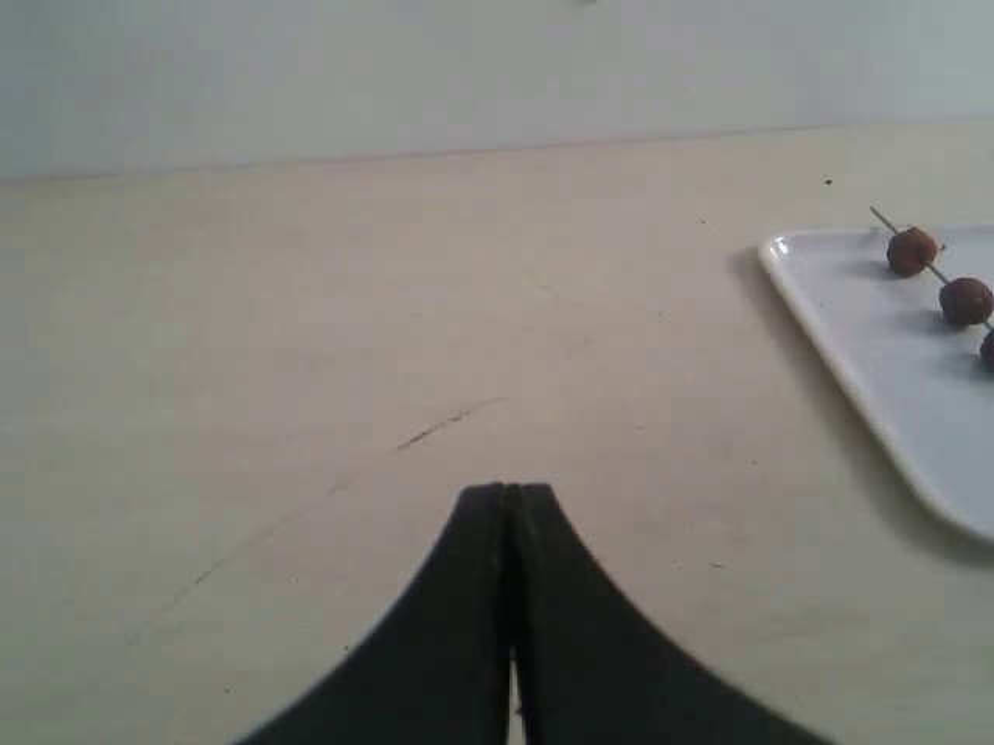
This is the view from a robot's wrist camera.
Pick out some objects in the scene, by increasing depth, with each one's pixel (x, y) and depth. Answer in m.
white tray: [921, 384]; 0.389 m
brown ball skewer: [965, 301]; 0.425 m

